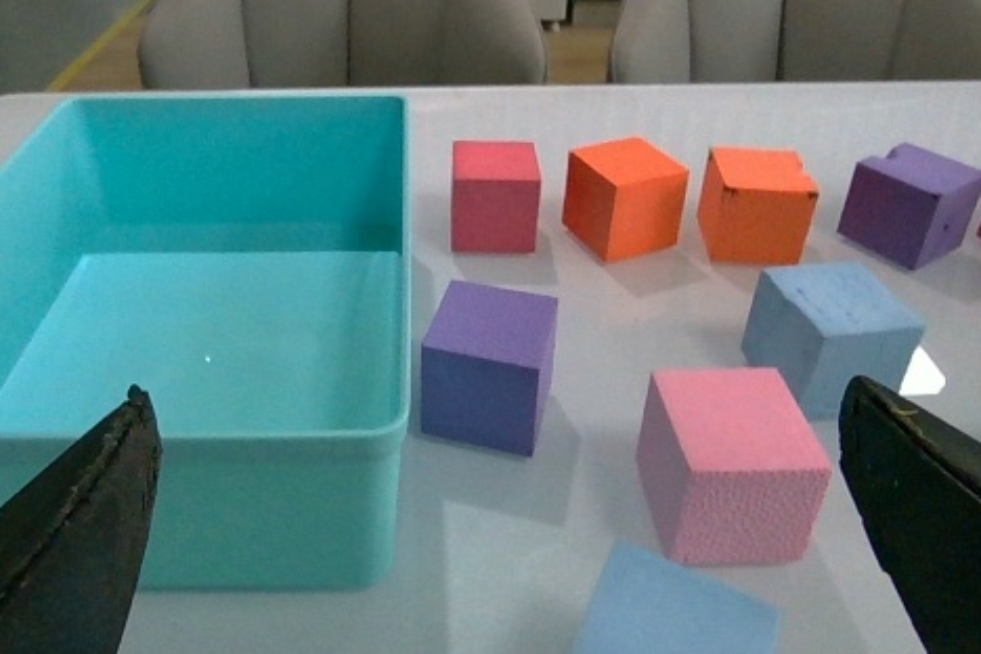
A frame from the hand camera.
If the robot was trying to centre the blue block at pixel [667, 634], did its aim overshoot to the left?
yes
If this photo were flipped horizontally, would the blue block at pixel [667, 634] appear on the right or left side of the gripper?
left
